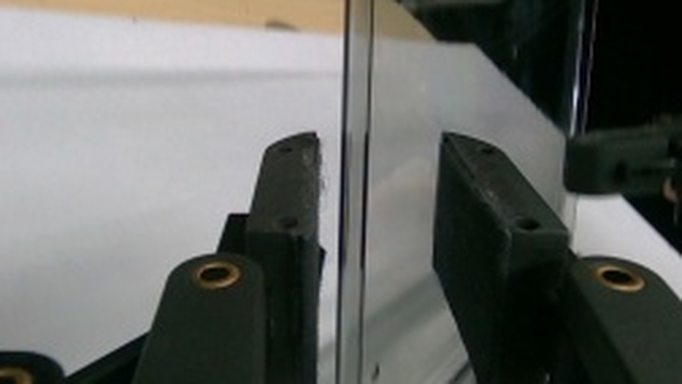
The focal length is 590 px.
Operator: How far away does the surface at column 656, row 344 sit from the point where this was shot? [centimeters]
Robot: Around 6.0 centimeters
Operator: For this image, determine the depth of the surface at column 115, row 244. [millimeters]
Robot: Around 174 millimeters
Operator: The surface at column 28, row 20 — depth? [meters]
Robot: Around 0.213 meters
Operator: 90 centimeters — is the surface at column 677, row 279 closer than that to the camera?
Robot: Yes
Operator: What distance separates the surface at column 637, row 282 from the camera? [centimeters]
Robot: Around 7.1 centimeters
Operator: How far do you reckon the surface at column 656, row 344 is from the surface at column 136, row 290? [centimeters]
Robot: Around 14.1 centimeters
